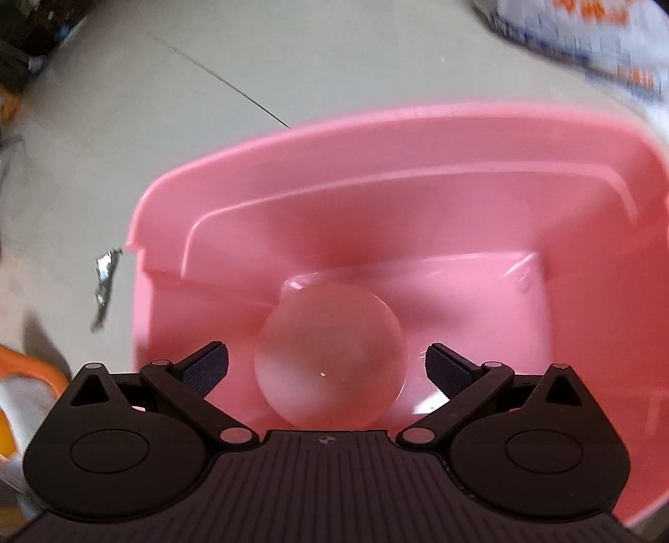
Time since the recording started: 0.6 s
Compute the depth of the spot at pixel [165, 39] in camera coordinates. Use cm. 40.0
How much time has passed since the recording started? 0.6 seconds have passed since the recording started.
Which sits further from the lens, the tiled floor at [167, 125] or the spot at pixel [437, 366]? tiled floor at [167, 125]
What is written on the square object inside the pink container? The object inside the pink container is round, not square, and no writing can be seen on it.
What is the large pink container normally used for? Holding or storing things
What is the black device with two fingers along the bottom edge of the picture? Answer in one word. Gripper
